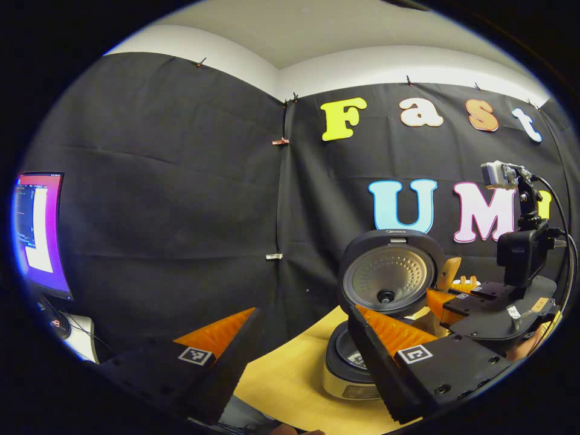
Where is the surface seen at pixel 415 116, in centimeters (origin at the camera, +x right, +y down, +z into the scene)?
(64.9, -62.0, 72.9)

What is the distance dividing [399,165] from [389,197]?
19.1 centimetres

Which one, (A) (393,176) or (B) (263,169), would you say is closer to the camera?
(A) (393,176)

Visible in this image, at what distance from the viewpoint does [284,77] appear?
4.166ft

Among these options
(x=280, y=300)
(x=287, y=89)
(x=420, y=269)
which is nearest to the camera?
(x=420, y=269)

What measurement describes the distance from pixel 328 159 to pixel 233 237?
2.257 feet

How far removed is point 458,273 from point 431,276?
1.888ft

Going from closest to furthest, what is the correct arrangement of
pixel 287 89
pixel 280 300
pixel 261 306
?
1. pixel 261 306
2. pixel 280 300
3. pixel 287 89

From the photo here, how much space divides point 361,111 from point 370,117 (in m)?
0.078

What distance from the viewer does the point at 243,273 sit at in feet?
2.904

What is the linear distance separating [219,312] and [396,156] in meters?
1.192

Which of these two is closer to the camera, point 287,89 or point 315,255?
point 315,255

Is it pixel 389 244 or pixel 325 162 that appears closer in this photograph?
pixel 389 244

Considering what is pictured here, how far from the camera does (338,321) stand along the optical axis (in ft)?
2.170

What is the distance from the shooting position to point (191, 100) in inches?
24.91

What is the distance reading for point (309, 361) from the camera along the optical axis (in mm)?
407

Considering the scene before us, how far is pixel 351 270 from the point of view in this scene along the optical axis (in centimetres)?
38.7

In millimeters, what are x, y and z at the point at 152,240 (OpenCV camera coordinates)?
(-494, 88, 560)

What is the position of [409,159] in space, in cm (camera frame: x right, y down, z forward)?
(57.6, -32.8, 76.8)

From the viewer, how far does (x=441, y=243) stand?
678 mm

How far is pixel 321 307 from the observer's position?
0.998 metres

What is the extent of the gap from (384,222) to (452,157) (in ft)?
1.723

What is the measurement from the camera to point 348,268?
38.3 cm
